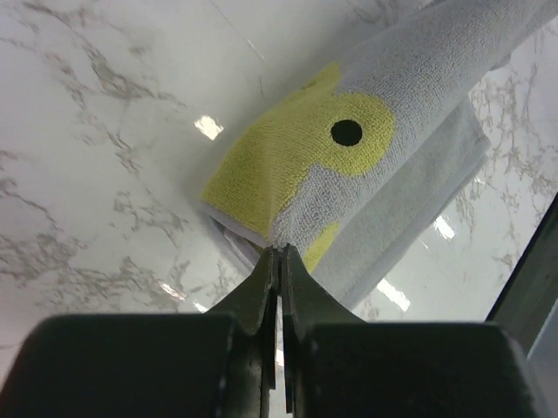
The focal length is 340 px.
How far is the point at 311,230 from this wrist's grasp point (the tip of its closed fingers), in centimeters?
1.7

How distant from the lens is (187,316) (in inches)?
1.37

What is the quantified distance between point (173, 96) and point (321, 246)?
0.387 feet

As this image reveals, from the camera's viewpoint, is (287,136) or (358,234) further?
(358,234)

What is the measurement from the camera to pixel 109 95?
0.18 m

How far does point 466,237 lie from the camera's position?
349 mm

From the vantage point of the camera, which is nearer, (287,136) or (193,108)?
(287,136)

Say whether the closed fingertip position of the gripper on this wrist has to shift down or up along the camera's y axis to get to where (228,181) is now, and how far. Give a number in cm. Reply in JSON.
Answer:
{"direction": "up", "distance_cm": 3.4}

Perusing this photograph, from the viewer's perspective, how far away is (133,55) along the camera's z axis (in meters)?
0.18

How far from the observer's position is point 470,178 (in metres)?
0.32

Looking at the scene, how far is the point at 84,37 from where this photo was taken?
16.7 cm

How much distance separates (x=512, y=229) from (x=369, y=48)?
0.31m

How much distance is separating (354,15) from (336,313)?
0.23 m

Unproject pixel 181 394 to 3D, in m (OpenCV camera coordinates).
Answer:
(-0.009, 0.016, 0.030)

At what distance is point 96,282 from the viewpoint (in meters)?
0.19

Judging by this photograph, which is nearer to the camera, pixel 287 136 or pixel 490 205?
pixel 287 136

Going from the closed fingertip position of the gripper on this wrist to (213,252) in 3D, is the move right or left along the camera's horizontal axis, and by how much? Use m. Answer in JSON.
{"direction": "left", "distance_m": 0.043}

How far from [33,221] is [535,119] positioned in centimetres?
46.7

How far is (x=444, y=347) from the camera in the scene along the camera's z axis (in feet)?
0.11

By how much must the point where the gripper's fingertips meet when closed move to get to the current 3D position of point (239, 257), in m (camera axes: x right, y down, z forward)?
(-0.028, 0.012, 0.075)

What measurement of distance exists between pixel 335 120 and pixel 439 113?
60 millimetres

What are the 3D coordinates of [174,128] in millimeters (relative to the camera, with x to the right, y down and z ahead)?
(-62, -47, 195)

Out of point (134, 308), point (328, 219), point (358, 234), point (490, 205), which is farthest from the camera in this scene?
point (490, 205)

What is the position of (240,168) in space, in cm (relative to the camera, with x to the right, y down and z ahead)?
(-2.3, -2.2, 17.9)

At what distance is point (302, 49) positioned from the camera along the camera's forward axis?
0.23 meters

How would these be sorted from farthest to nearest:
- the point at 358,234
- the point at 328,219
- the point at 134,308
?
the point at 358,234
the point at 134,308
the point at 328,219

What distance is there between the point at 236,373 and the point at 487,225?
1.283ft
